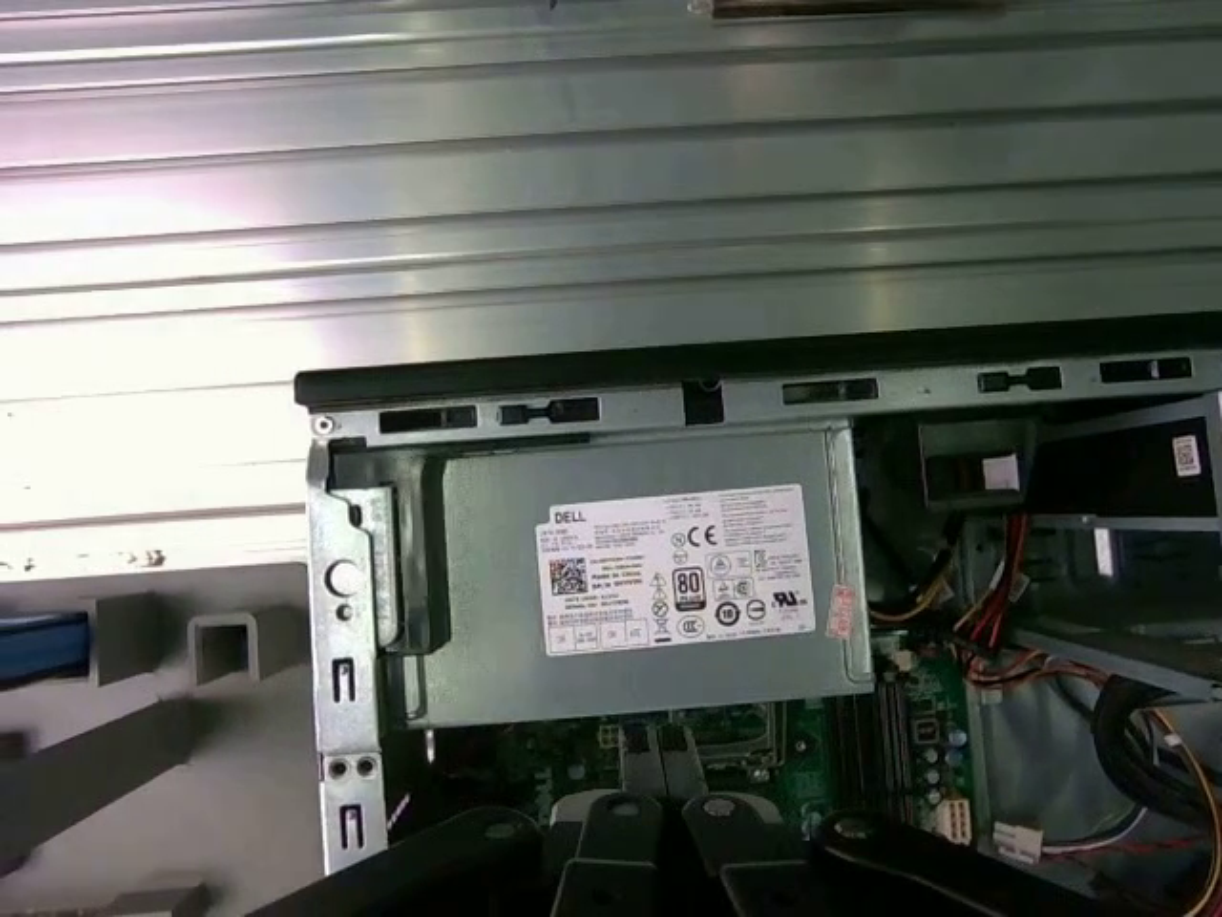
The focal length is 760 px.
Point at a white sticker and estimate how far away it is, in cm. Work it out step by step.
Location: (680, 568)
Edges: (541, 582), (809, 557)
Size in the image = sqrt((809 - 541)^2 + (582 - 557)^2) = 269 px
Real size: about 7.7 cm
Depth = focal length * real size / size in the image = 760 * 7.7 / 269 = 21.8 cm
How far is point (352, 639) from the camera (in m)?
0.20
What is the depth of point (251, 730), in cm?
36.0
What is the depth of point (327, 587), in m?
0.20
